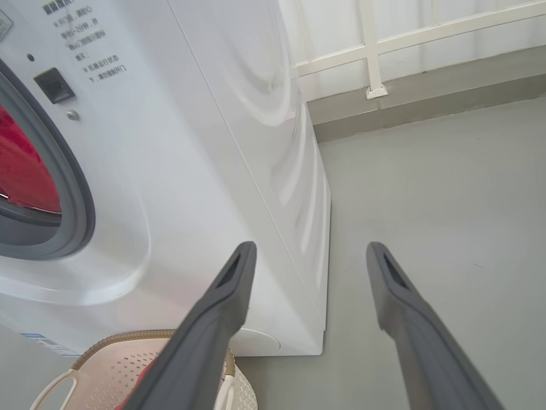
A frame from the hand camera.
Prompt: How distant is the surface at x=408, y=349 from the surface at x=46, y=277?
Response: The segment joining the surface at x=46, y=277 and the surface at x=408, y=349 has a length of 51 centimetres.

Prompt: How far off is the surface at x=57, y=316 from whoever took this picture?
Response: The depth at the surface at x=57, y=316 is 47 centimetres.

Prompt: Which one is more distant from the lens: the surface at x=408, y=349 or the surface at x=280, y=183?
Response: Looking at the surface at x=408, y=349 and the surface at x=280, y=183, the one further back is the surface at x=280, y=183.

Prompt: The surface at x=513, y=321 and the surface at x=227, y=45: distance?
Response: The actual distance between the surface at x=513, y=321 and the surface at x=227, y=45 is close to 52 centimetres.

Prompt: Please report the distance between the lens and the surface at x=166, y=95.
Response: The range from the camera to the surface at x=166, y=95 is 19 centimetres.

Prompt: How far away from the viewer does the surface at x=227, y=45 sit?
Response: From the lens, the surface at x=227, y=45 is about 27 centimetres away.

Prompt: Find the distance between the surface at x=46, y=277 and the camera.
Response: The distance between the camera and the surface at x=46, y=277 comes out to 42 centimetres.

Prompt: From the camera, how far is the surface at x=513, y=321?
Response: The camera sees the surface at x=513, y=321 at a depth of 37 centimetres.

